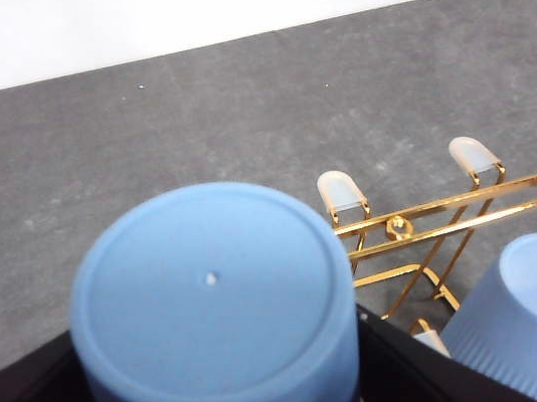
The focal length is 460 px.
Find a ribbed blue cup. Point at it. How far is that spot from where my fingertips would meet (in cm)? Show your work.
Where the fingertips would meet: pixel (230, 319), depth ≈ 13.3 cm
Ribbed blue cup: pixel (215, 330), depth ≈ 8.4 cm
Forward = object depth − fingertip depth = 8.4 − 13.3 = -4.9 cm
Right of the fingertips ≈ -0.3 cm
Down from the fingertips ≈ -0.8 cm
Straight-line distance = √(forward² + right² + down²) = √((-4.9)² + (-0.3)² + (-0.8)²) = 5.0 cm
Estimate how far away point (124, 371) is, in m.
0.08
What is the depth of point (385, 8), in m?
0.66
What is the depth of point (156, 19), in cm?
53.7
